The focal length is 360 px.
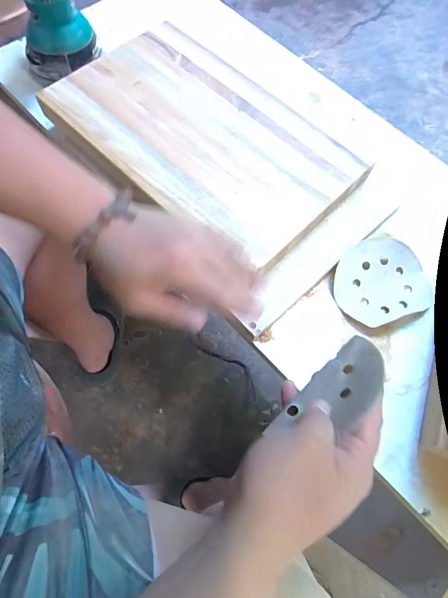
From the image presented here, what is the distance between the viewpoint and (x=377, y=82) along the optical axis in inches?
54.69

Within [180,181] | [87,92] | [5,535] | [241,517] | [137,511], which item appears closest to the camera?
[241,517]

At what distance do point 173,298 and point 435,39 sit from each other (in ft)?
6.15

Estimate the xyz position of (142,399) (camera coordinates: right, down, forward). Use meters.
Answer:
(-0.193, 0.236, 0.861)

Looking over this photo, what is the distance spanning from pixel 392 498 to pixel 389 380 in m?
0.26

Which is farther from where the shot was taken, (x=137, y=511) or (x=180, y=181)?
(x=180, y=181)

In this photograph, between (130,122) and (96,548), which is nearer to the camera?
(96,548)

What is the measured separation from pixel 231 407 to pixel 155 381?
19.6 cm

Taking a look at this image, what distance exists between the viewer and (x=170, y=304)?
31.1 centimetres

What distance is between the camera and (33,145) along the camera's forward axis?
289 millimetres

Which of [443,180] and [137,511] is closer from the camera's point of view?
[137,511]

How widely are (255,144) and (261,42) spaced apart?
0.30m

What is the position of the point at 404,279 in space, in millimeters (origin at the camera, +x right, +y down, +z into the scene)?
(227, -25, 459)

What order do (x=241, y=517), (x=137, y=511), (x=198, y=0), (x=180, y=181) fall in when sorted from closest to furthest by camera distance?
(x=241, y=517) → (x=137, y=511) → (x=180, y=181) → (x=198, y=0)

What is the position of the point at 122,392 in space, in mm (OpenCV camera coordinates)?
(-240, 219, 858)

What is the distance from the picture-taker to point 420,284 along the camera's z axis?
1.517 feet

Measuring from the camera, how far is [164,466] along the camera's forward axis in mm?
837

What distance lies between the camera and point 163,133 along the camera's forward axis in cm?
46.9

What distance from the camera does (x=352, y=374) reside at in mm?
311

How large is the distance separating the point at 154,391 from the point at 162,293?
0.61 metres

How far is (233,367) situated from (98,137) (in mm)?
625

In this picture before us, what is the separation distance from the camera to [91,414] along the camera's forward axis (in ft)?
2.95

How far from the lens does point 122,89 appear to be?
1.619ft
